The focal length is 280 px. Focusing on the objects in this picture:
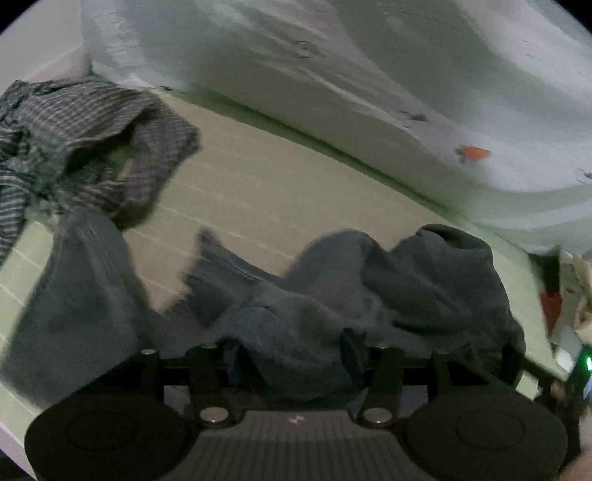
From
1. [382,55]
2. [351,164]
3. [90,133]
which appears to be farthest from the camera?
[351,164]

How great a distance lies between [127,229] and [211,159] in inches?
6.60

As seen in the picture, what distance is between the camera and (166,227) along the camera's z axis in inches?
11.70

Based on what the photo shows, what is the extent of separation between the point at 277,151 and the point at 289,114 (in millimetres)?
72

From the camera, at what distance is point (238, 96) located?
419mm

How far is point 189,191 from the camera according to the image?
33.3 cm

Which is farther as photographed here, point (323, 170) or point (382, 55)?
point (323, 170)

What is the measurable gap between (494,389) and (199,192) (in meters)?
0.359

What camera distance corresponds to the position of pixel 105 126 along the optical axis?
9.35 inches

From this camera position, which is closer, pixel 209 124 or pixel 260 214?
pixel 260 214

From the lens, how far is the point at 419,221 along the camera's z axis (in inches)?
18.45

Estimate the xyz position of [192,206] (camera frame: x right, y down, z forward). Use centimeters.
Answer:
(-13.0, -7.7, 32.3)

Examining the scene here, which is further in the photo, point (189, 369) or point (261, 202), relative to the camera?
point (261, 202)

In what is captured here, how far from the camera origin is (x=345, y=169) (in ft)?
1.532

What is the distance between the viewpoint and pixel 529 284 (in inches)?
21.50

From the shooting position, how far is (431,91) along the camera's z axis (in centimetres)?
31.9

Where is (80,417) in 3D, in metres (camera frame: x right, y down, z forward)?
(-0.055, 0.038, 0.046)

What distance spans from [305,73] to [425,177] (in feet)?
0.886

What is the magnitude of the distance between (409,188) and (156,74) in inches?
21.72

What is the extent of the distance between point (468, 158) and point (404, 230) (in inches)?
6.97

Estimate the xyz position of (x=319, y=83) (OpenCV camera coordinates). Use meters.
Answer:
(0.034, -0.277, 0.350)

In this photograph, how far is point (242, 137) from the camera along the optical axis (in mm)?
424

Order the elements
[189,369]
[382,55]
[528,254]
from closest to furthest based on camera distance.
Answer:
[189,369]
[382,55]
[528,254]
